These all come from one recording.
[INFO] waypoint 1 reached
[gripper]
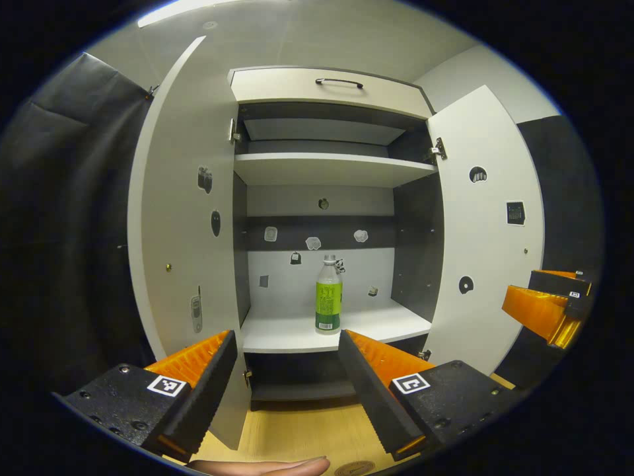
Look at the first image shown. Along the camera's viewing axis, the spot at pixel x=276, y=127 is 51.8 cm out.
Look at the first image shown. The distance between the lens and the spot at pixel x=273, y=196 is 62.8 cm.
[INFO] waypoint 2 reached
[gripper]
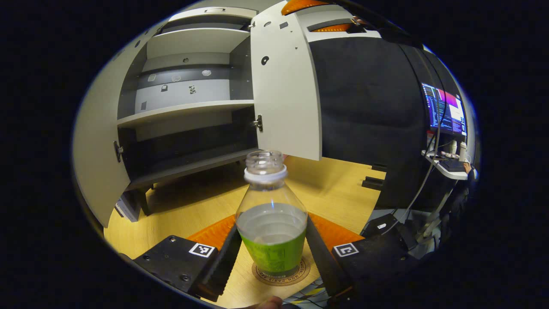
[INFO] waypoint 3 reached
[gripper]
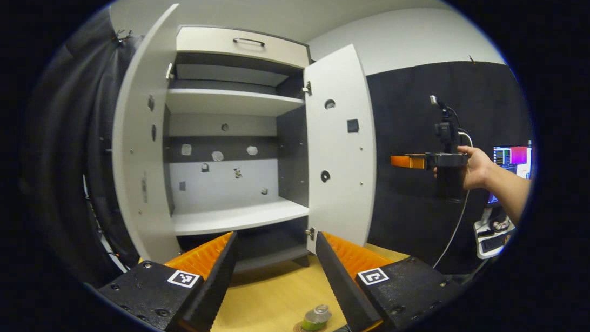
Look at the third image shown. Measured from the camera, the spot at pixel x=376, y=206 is 110.6 cm away.
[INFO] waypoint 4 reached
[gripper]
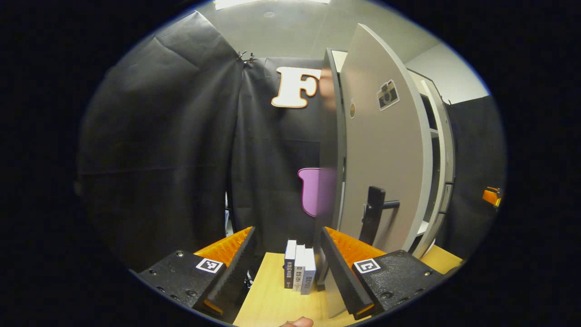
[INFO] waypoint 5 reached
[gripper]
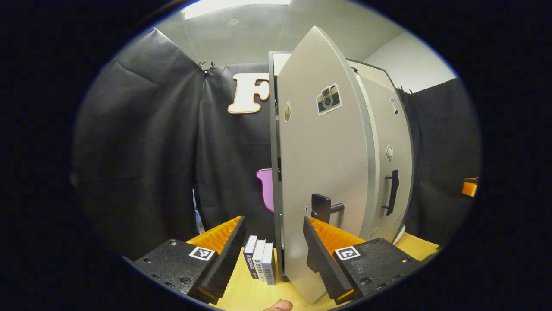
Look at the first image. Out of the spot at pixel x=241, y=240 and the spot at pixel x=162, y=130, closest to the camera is the spot at pixel x=162, y=130.
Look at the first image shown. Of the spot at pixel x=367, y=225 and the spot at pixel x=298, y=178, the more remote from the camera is the spot at pixel x=367, y=225.
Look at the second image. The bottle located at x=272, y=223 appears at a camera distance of 9.4 cm.
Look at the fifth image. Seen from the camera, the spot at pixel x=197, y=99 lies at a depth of 61.9 cm.
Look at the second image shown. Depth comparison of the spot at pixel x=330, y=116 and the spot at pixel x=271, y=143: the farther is the spot at pixel x=330, y=116.
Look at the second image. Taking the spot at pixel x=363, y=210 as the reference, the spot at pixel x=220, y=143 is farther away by 33.2 cm.
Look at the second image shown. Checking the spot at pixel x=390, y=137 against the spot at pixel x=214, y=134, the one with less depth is the spot at pixel x=214, y=134.
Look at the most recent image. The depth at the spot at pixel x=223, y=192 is 67.6 cm.
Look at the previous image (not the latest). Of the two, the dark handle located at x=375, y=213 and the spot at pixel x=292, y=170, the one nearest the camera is the dark handle located at x=375, y=213.
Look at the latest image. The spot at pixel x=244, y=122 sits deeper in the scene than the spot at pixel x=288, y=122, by 38.7 cm.
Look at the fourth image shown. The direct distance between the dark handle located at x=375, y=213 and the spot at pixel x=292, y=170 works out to 58.0 cm.
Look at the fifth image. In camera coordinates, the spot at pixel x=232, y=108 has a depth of 66.9 cm.
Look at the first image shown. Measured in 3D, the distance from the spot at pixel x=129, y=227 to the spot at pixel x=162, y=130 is 9.3 cm.
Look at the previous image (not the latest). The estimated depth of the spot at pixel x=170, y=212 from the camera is 27.6 cm.
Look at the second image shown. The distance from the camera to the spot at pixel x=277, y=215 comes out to 9.5 cm.
